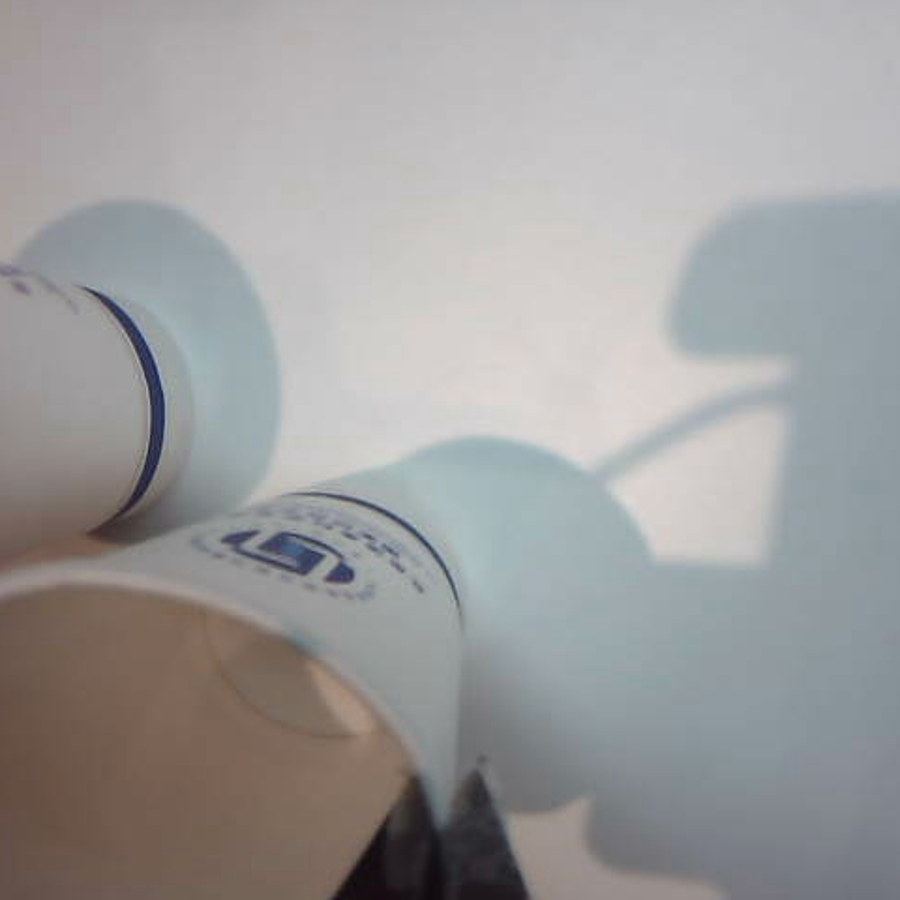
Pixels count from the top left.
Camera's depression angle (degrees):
70°
